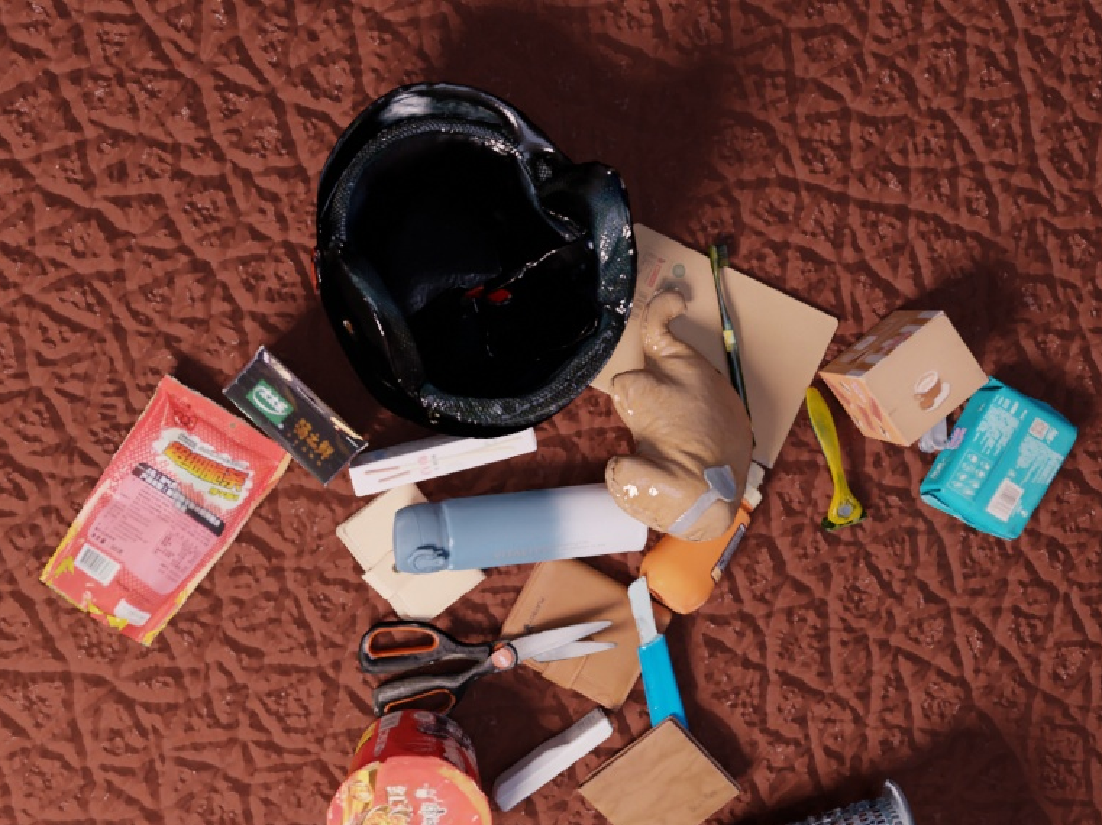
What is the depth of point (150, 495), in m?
1.087
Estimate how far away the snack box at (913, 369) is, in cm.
116.6
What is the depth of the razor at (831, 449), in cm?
120.1
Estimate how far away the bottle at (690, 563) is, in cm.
118.4
